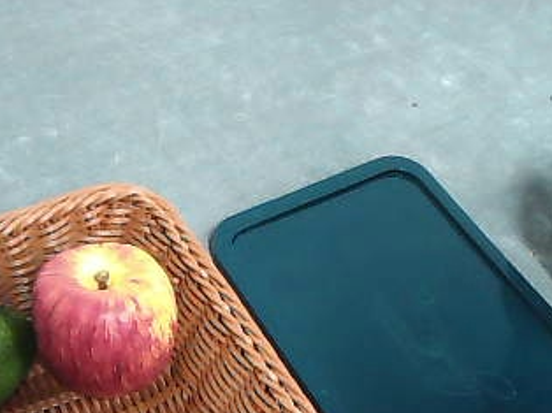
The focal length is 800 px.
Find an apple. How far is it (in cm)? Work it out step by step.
Pixel: (104, 301)
Edges: (105, 243), (105, 396)
Size in the image = 396 − 243 = 153 px
Real size ≈ 7.6 cm
Depth = focal length × real size ÷ size in the image = 800 × 7.6 ÷ 153 = 39.7 cm
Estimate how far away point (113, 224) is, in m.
0.438
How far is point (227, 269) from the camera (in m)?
0.483
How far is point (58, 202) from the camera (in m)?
0.423
